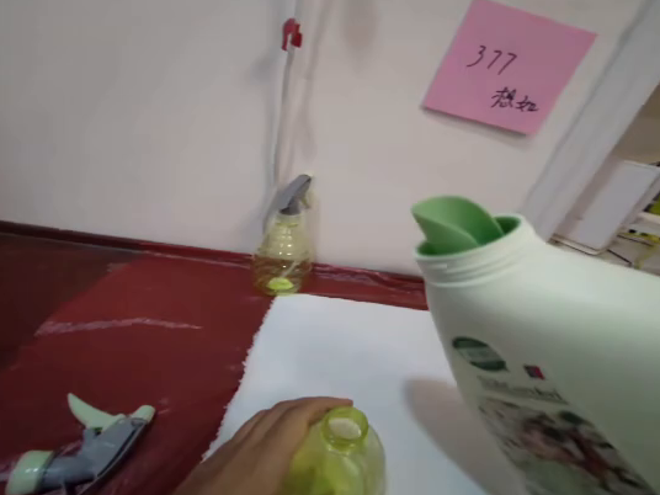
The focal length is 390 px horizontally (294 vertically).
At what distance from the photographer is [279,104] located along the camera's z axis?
0.420m

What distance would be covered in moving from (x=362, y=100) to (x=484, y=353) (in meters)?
0.375

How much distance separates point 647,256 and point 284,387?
24.26 inches

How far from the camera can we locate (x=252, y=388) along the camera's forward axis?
0.372 m

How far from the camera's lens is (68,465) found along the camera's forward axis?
0.296 meters

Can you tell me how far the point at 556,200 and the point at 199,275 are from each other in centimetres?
48.7

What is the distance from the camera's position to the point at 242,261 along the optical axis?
0.576 meters

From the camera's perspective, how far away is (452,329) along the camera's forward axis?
0.189 meters

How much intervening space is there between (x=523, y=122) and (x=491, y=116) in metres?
0.040

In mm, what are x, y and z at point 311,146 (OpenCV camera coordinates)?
(-22, -163, 465)

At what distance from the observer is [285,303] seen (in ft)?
1.604

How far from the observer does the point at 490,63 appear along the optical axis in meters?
0.385

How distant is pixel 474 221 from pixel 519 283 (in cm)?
4.4

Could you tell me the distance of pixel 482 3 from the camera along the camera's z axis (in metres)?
0.353

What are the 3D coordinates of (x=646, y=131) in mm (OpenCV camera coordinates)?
(721, -348, 816)

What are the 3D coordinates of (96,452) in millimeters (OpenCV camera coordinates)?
(-167, 194, 304)

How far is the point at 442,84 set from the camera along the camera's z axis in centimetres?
40.2
